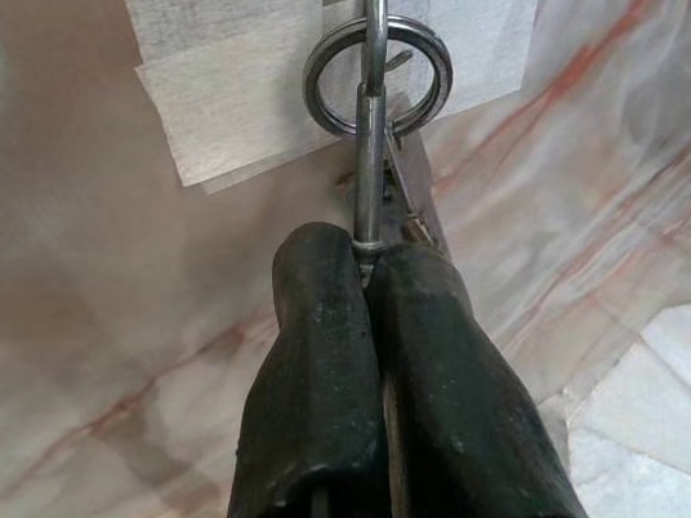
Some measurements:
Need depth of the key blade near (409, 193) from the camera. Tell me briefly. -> The camera is 12.6 cm from the key blade near (409, 193).
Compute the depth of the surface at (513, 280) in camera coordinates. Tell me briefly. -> I'd say 28.0 cm.
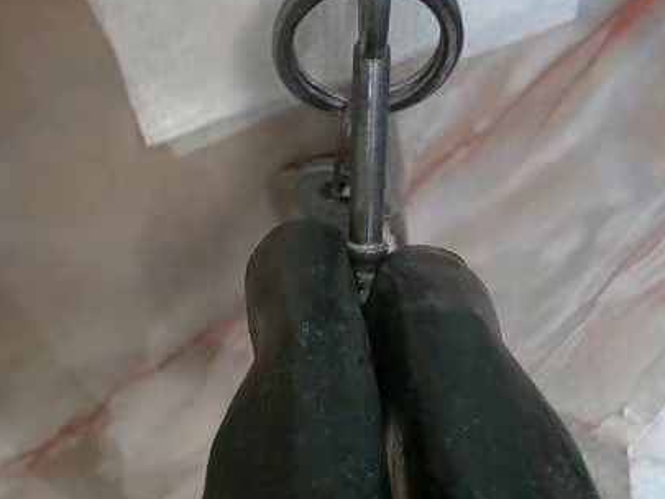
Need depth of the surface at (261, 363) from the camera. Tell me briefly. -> The camera is 7.5 cm from the surface at (261, 363).
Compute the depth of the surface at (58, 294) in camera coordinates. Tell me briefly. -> I'd say 12.4 cm.
